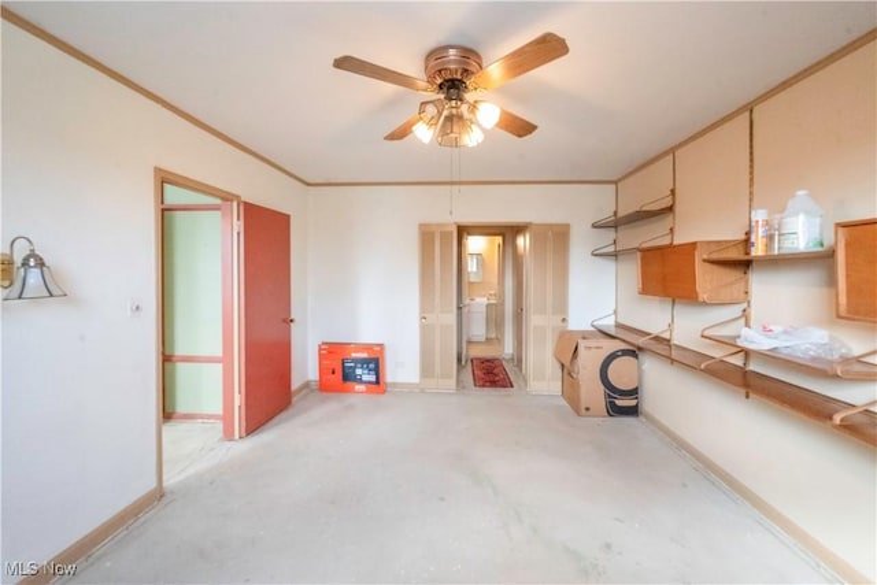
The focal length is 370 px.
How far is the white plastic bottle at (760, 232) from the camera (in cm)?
201.0
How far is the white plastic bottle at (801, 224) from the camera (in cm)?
180.3
